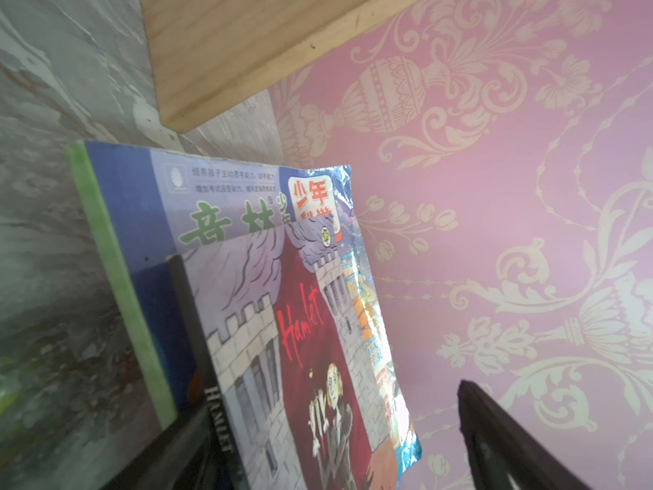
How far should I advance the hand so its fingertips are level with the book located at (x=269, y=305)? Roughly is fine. About 1 inch, forward only.
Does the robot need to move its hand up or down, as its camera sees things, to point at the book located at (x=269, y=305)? Should be up.
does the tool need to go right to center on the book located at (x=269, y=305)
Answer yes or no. No.
